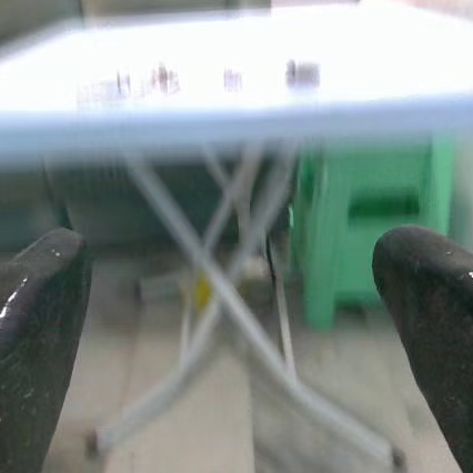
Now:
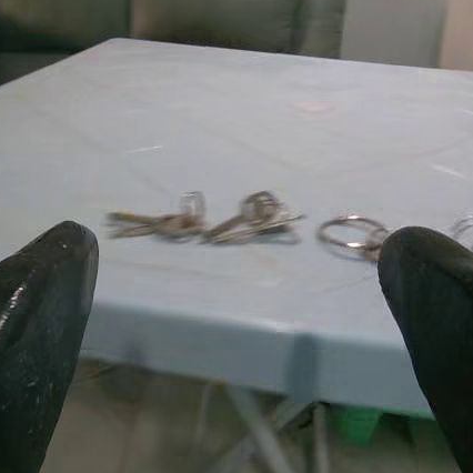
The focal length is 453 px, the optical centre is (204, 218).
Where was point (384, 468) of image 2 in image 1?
[341, 338]
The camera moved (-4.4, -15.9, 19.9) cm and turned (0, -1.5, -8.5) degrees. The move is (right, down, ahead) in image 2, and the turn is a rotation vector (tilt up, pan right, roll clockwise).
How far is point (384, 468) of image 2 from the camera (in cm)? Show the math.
Same point in image 1: (341, 338)
Lens distortion: small
Without the rotation = (341, 338) rotated by (0, 1.5, 8.5) degrees = (335, 359)
Parallax in y = 359 - 468 = -109 px
Pixels from centre = 359 - 218 = 141 px
Depth = (focal length × move down - pixels from centre × move ahead) / parallax = (453 × (-15.9) - 141 × 19.9) / (-109) = (-7202.7 - 2805.9) / (-109) = -10008.6 / (-109) = 91.8 cm
